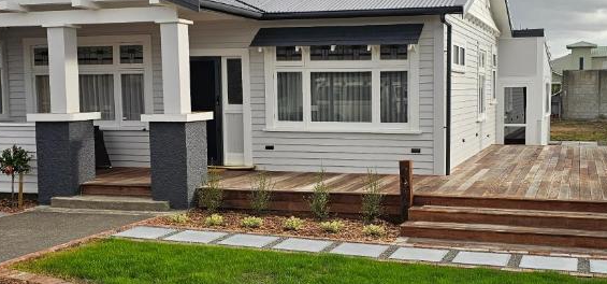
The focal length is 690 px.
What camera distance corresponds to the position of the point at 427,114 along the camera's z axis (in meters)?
10.6

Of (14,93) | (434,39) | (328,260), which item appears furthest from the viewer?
(14,93)

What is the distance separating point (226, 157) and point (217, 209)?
2.46 metres

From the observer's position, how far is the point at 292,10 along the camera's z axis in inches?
433

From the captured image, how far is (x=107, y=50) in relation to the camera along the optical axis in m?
12.3

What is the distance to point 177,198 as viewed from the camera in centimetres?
969

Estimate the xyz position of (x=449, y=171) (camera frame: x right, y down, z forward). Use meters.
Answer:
(2.29, 0.46, 10.59)

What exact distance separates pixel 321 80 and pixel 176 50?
253 centimetres

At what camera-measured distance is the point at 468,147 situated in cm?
1279

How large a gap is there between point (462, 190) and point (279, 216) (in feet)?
7.99

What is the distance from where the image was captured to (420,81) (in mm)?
10562

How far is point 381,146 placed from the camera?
1090 cm

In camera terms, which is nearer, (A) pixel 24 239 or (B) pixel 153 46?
(A) pixel 24 239

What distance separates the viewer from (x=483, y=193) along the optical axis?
28.5ft

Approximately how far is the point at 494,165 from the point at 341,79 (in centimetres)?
322

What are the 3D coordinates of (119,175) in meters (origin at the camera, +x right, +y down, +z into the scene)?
(-2.91, 0.54, 11.23)

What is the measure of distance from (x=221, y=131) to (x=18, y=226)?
12.6 ft

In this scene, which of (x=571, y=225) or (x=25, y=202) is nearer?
(x=571, y=225)

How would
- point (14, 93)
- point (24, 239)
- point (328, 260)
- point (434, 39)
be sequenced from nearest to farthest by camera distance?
point (328, 260) < point (24, 239) < point (434, 39) < point (14, 93)

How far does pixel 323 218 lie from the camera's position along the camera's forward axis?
8815 mm

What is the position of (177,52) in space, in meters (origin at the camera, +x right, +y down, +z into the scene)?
(-1.72, -1.24, 9.69)

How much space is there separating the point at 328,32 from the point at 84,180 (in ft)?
14.2
